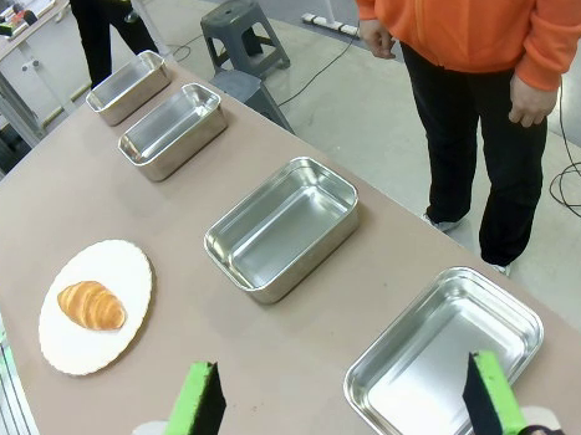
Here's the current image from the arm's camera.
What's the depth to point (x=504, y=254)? 125 cm
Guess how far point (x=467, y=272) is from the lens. 43 cm
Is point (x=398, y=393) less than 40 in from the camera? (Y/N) Y
